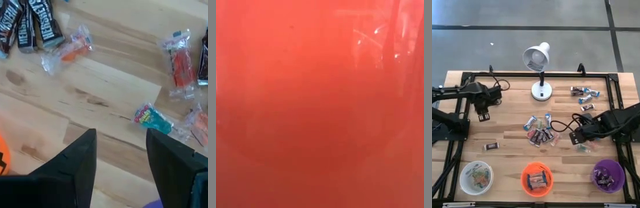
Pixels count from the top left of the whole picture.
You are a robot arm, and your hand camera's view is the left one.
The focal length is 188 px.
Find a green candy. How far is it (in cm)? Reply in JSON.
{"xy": [152, 118], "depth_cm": 24.0}
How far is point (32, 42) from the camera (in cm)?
25.1
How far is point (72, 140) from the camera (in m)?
0.282
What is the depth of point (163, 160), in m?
0.081
